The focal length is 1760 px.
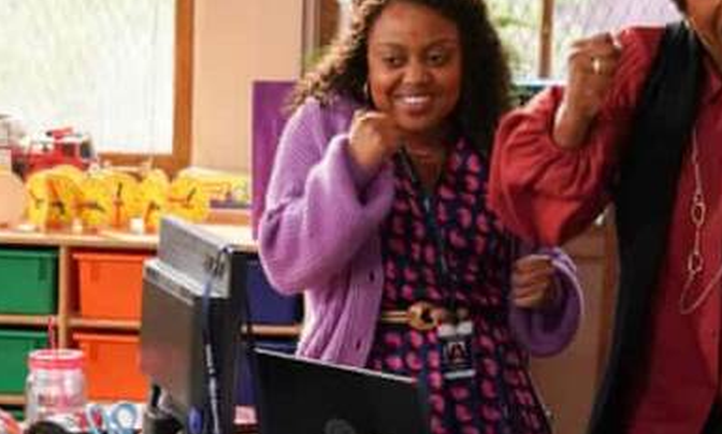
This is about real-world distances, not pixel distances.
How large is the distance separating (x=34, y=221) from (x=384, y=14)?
1.47m

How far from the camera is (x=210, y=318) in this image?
2.01 meters

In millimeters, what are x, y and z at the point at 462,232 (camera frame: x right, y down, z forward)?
(147, 23, 2547)

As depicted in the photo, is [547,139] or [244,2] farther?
[244,2]

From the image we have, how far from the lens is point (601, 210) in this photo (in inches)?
92.9

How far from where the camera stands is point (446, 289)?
8.32 feet

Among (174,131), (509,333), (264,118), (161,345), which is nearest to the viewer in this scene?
(161,345)

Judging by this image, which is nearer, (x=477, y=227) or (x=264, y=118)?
(x=477, y=227)

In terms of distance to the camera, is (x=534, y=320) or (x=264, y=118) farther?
(x=264, y=118)

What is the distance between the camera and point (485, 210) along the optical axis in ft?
8.38

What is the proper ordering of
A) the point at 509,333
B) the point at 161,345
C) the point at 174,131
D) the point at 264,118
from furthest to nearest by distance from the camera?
the point at 174,131 > the point at 264,118 > the point at 509,333 > the point at 161,345

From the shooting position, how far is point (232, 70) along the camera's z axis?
4.08 m

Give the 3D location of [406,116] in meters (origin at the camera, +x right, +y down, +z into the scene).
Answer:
(0.07, -0.15, 2.57)

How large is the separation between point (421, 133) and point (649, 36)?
413 mm

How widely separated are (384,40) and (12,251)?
145cm

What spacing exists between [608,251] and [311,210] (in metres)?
1.31

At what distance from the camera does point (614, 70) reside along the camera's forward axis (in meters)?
2.27

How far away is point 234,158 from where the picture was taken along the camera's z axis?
412cm

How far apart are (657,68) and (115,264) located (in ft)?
5.64

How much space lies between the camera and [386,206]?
2.48m

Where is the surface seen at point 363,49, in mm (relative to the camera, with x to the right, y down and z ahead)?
(4, -251, 2657)

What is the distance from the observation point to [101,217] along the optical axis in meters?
3.86

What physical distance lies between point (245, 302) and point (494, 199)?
492mm
